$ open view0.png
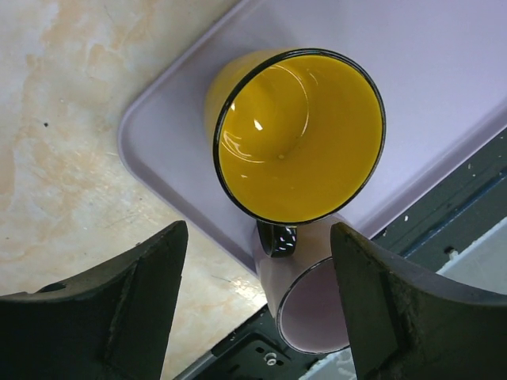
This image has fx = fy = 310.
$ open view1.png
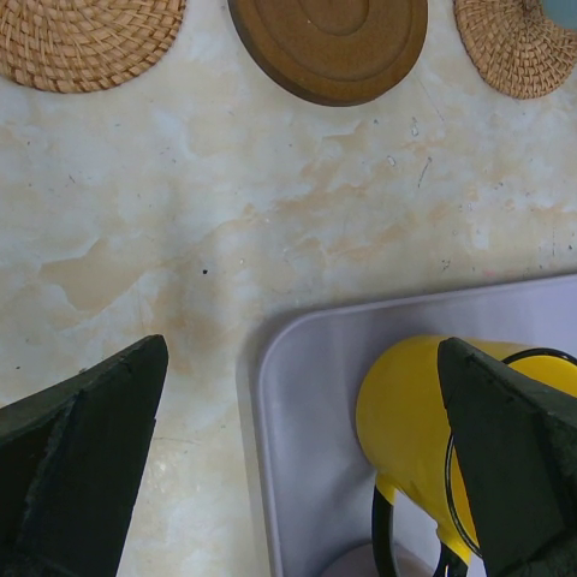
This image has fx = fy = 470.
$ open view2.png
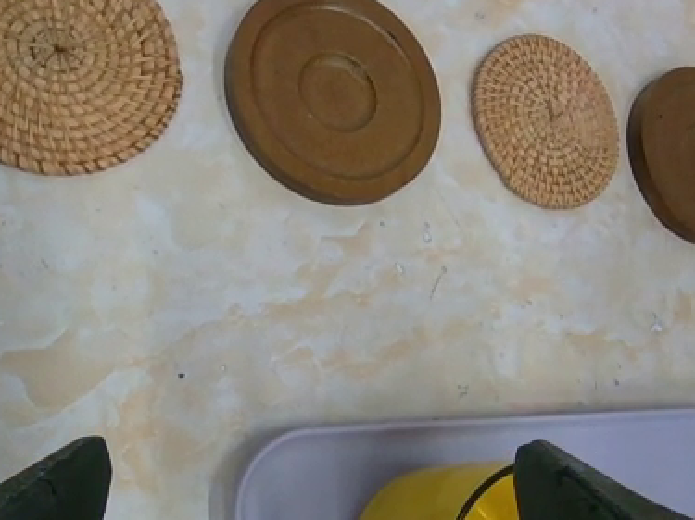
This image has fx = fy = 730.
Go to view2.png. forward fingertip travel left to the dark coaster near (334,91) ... 0.242 m
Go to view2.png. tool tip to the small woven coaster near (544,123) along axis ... 0.275 m
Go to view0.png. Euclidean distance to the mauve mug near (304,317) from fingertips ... 0.120 m
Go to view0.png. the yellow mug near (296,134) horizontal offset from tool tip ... right 0.027 m
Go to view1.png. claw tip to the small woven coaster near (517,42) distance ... 0.254 m
